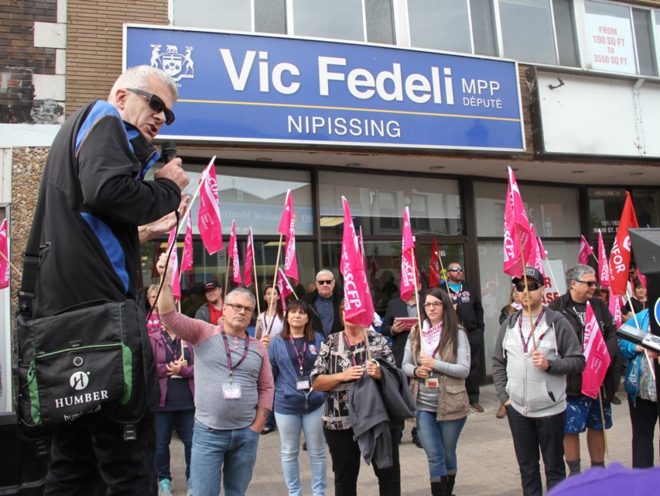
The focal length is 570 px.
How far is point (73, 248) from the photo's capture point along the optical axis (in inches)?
74.5

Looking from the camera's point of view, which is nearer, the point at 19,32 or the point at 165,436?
the point at 165,436

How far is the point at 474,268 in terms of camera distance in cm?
1115

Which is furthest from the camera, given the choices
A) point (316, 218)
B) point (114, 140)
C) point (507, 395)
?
point (316, 218)

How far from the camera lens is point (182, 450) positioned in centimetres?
744

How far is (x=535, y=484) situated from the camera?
475 cm

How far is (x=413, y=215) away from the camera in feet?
35.9

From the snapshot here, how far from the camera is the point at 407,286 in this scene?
22.0ft

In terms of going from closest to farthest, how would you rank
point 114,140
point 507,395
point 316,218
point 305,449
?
point 114,140 < point 507,395 < point 305,449 < point 316,218

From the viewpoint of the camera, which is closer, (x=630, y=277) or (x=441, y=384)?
(x=441, y=384)

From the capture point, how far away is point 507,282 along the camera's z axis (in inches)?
459

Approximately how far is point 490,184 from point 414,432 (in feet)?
20.2

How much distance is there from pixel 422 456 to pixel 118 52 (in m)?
7.00

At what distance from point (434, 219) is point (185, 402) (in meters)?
6.72

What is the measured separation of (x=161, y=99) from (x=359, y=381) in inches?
117

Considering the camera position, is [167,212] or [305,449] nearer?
[167,212]

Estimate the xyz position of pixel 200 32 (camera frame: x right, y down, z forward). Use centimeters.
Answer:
(-194, -320, 845)

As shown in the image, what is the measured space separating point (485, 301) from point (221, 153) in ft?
19.7

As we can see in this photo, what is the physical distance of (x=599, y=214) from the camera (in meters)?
13.0

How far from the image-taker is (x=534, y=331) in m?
5.03

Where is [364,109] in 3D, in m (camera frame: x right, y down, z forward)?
(0.56, -2.25, 9.26)

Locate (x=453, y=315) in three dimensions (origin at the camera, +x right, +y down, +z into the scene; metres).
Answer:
(1.21, 0.66, 5.57)

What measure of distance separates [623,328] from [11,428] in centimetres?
465
